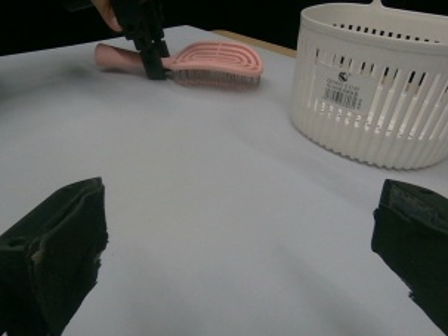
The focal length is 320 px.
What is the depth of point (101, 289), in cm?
17.5
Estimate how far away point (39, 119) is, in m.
0.34
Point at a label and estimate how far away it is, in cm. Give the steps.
Location: (345, 89)
Edges: (314, 81), (372, 97)
Size in pixels = sqrt((372 - 314)^2 + (97 - 81)^2) = 60 px
Real size ≈ 4.8 cm
Depth = focal length * real size / size in pixels = 320 * 4.8 / 60 = 25.6 cm
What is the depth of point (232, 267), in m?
0.19
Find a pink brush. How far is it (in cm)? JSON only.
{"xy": [216, 62], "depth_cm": 38.7}
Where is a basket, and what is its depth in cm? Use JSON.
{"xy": [401, 70], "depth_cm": 21.6}
